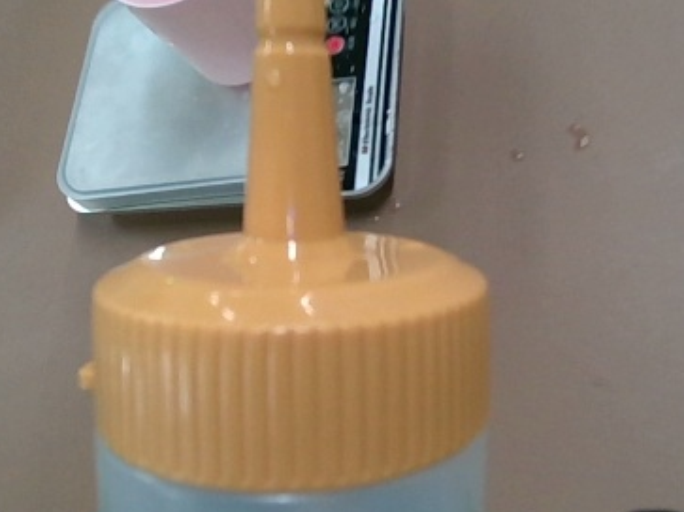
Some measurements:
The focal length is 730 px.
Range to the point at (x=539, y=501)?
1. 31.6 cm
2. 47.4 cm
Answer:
1
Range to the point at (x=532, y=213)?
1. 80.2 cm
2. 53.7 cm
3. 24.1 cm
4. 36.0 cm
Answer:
4
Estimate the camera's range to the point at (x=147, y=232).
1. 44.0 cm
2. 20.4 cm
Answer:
1
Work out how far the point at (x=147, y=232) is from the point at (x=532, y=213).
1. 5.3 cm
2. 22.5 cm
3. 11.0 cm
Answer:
2
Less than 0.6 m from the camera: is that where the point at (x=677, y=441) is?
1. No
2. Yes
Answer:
2
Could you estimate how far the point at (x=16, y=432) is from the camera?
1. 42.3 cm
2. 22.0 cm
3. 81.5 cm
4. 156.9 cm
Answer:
1
